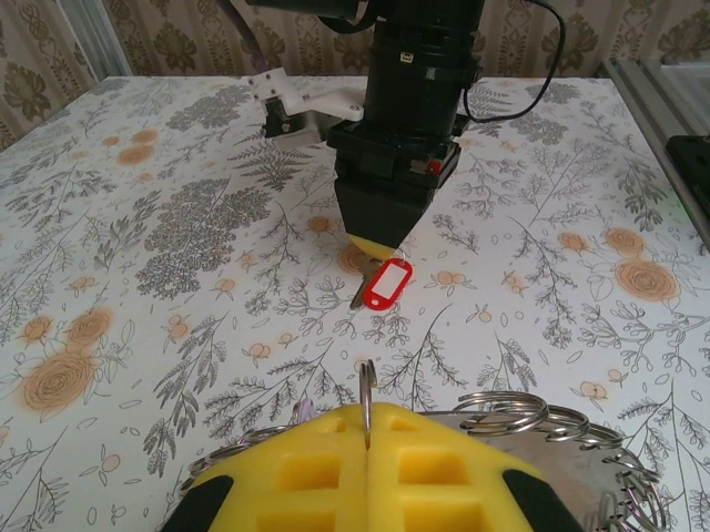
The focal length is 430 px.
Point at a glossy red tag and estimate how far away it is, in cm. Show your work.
Pixel: (385, 288)
Edges: (376, 276), (400, 293)
Apparent size = sqrt((400 - 376)^2 + (293 - 276)^2) = 29 px
Physical size ≈ 2.2 cm
Distance = focal length * physical size / apparent size = 430 * 2.2 / 29 = 32.6 cm
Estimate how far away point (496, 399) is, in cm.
23.1
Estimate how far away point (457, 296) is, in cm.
30.2
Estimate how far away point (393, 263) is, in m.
0.323
